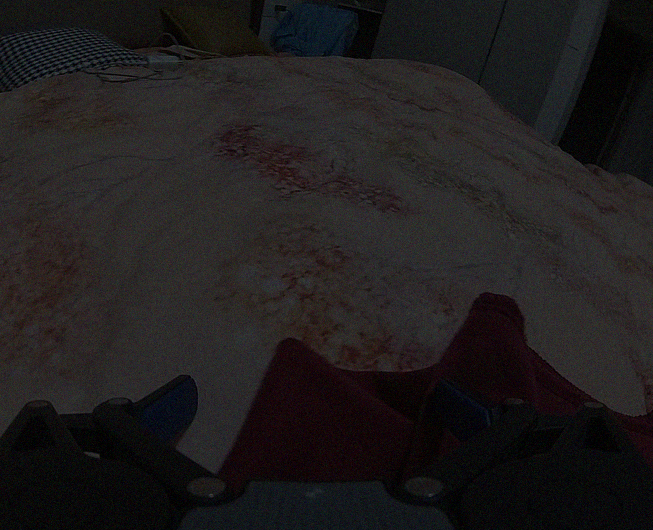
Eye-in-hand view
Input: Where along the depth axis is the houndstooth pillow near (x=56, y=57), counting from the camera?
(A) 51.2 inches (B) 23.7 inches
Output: (B)
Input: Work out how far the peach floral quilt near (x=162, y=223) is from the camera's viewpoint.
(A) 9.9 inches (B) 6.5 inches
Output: (A)
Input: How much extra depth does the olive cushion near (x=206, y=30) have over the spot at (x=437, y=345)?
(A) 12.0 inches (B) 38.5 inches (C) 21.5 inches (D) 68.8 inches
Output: (B)
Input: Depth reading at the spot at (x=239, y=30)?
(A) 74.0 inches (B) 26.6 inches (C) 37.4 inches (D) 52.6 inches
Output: (D)
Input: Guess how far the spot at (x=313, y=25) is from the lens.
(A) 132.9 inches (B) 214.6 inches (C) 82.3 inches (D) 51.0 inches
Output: (C)
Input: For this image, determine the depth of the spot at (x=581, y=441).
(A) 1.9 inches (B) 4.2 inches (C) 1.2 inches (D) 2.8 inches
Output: (D)
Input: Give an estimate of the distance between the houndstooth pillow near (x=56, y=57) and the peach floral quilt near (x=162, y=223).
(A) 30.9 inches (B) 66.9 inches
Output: (A)
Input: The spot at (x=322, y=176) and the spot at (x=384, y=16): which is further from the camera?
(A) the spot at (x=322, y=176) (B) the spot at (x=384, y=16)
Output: (B)
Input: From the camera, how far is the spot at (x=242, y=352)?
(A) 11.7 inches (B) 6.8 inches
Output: (B)
